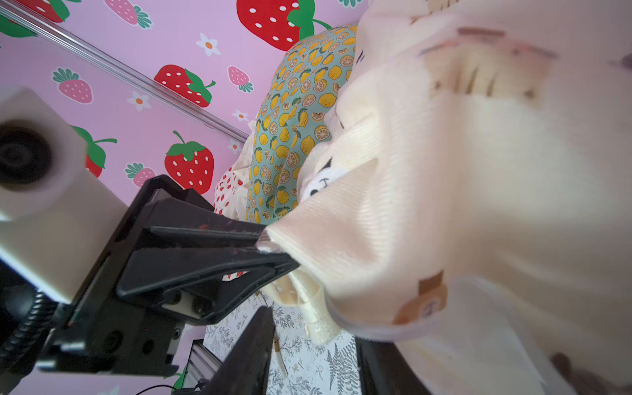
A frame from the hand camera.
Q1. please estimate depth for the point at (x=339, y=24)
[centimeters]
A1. 52.3

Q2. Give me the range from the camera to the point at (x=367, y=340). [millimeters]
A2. 74

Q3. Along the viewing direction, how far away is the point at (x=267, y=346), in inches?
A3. 3.4

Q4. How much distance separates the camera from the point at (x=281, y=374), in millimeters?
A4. 431

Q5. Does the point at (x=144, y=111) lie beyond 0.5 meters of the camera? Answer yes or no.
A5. yes

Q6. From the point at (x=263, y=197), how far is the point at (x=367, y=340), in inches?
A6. 13.3

